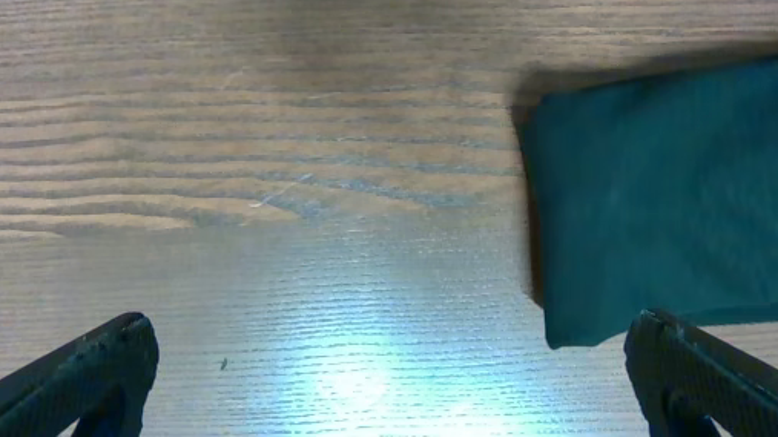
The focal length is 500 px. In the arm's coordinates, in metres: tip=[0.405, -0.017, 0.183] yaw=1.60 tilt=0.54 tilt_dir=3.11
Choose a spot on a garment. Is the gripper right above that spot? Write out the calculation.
Garment: at (705, 175)
Where the gripper would land: (381, 247)
Offset right in the image ≈ 0.180 m
Offset up in the image ≈ 0.042 m
Image right, in the arm's axes = (cos(yaw), sin(yaw)) = (cos(1.60), sin(1.60)) = (-0.029, 1.000)
Image up, in the arm's axes = (-sin(yaw), cos(yaw)) = (-1.000, -0.029)
Move = offset right × image right + offset up × image up = 0.180 × (-0.029, 1.000) + 0.042 × (-1.000, -0.029) = (-0.047, 0.179) m
Goal = tip + move = (0.405, -0.017) + (-0.047, 0.179) = (0.358, 0.162) m
Distance to move = √((-0.047)² + 0.179²) = 0.185 m
Lined up (within 0.02 m)? 0.185 ≥ 0.02, so no
